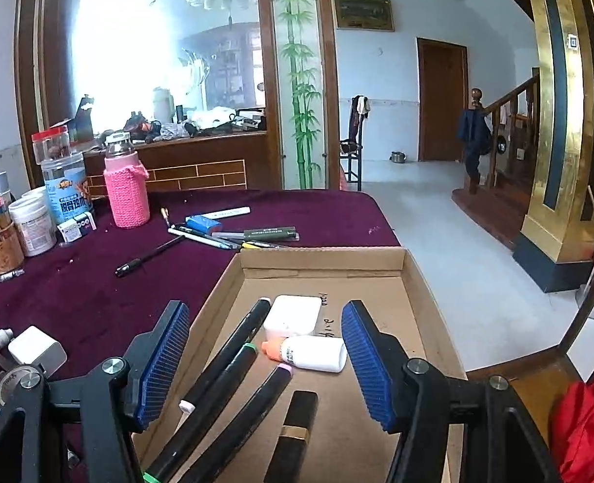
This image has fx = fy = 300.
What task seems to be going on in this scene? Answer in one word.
Sorting

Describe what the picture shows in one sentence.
An open two-jawed gripper with blue pads hovers over a shallow cardboard box containing black pen-like items, a white bottle with an orange cap and a white rounded object, on a purple-covered table with more pens and jars, in a room with a staircase.

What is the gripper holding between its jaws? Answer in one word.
Nothing

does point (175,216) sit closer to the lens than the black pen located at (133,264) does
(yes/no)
no

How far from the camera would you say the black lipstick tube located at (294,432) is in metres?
Approximately 0.163 meters.

